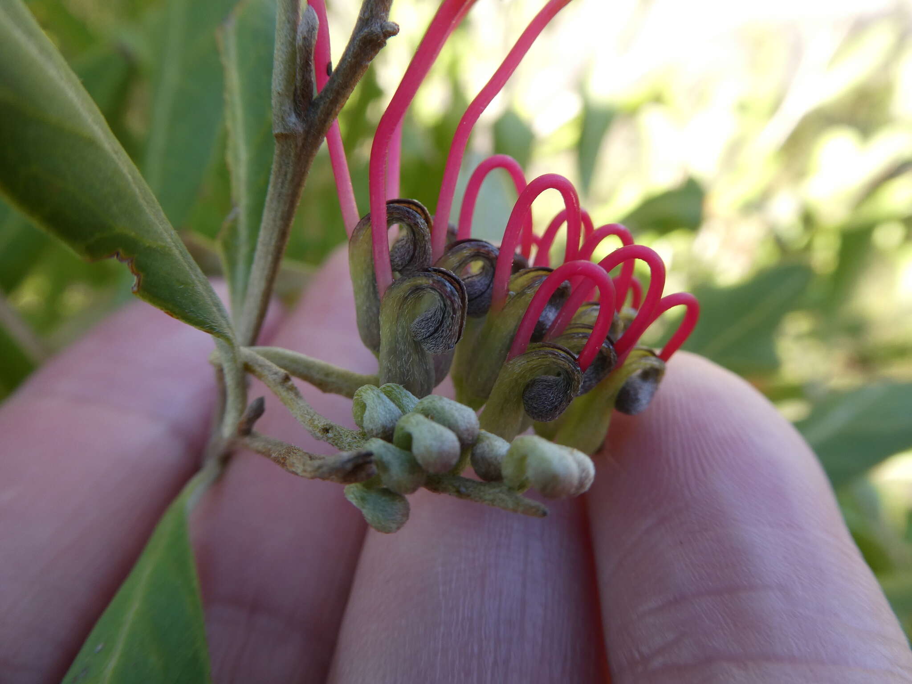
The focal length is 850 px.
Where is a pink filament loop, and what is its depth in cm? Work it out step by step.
Location: (516, 222)
Edges: (490, 307), (567, 181)
Apparent size = √((567 − 490)² + (307 − 181)²) = 148 px
Physical size ≈ 1.0 cm
Distance from the camera = focal length × physical size ÷ apparent size = 850 × 1.0 ÷ 148 = 5.7 cm
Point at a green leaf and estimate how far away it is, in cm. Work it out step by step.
Location: (747, 318)
Edges: (705, 356), (805, 266)
Apparent size = √((805 − 705)² + (356 − 266)²) = 135 px
Physical size ≈ 1.8 cm
Distance from the camera = focal length × physical size ÷ apparent size = 850 × 1.8 ÷ 135 = 11.3 cm
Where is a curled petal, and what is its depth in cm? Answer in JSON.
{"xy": [367, 264], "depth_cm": 5.8}
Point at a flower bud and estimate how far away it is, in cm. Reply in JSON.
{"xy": [547, 468], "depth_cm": 4.7}
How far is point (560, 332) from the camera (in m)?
0.061
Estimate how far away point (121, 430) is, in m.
0.089
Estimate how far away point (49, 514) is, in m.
0.079
